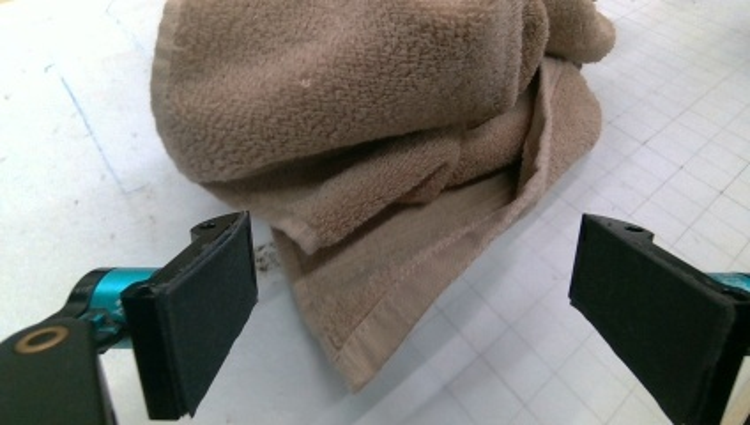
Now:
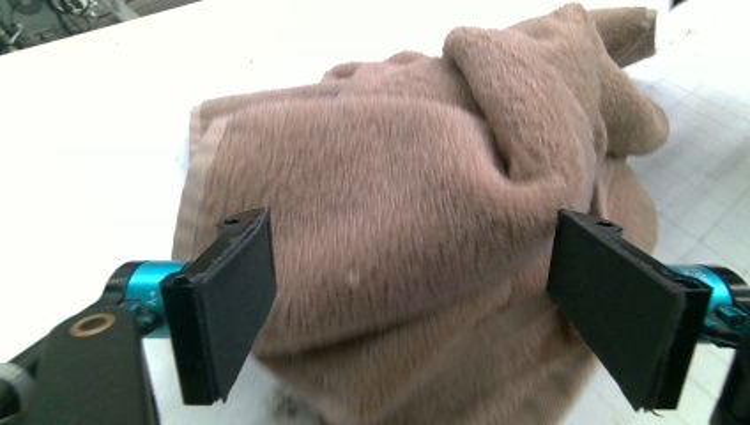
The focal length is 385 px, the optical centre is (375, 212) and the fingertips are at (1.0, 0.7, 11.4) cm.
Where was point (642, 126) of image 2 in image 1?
[584, 21]
